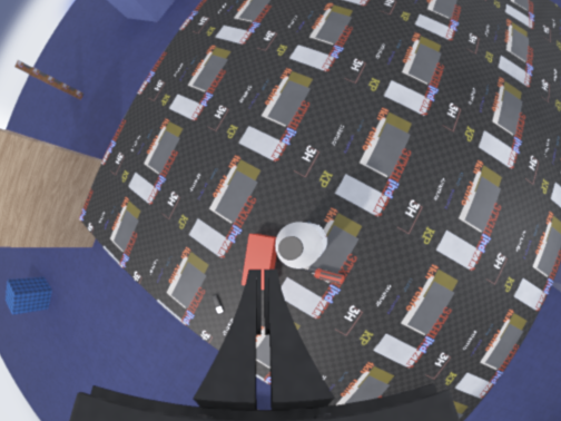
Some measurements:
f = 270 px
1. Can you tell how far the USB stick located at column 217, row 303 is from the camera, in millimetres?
It's roughly 558 millimetres from the lens.
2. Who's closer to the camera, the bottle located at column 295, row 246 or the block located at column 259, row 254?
It looks like the bottle is nearer.
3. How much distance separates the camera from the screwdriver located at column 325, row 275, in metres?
Maybe 0.501 metres.
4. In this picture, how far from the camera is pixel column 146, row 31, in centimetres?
The depth is 178.1 centimetres.
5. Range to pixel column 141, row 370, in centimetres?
That's 156.9 centimetres.
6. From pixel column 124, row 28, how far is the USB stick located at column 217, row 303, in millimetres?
approx 2667 millimetres
